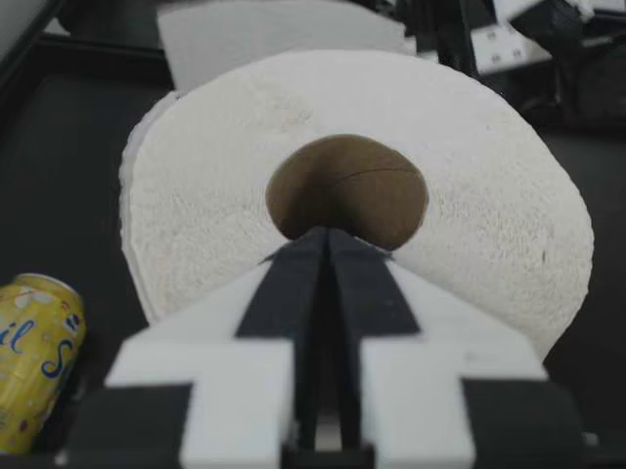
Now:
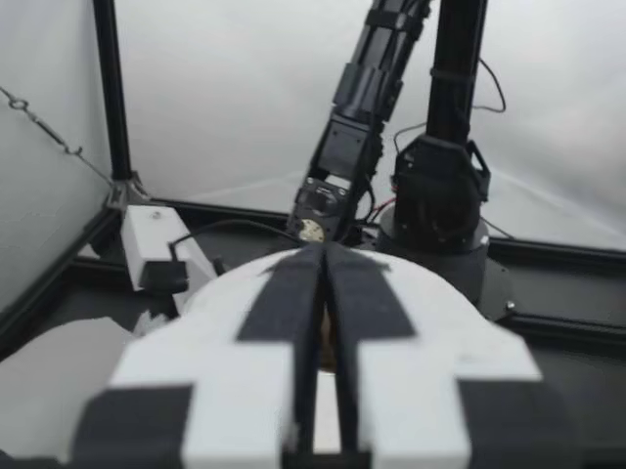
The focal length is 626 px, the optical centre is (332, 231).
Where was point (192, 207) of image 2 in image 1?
out of view
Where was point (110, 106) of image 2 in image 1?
out of view
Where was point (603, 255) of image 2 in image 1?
out of view
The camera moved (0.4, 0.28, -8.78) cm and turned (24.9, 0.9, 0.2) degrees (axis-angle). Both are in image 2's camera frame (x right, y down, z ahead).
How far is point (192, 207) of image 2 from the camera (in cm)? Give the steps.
In image 1: out of view, so can't triangulate
Estimated depth ≈ 77.3 cm
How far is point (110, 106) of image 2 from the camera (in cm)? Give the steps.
In image 1: out of view, so can't triangulate
Estimated depth ≈ 71.8 cm
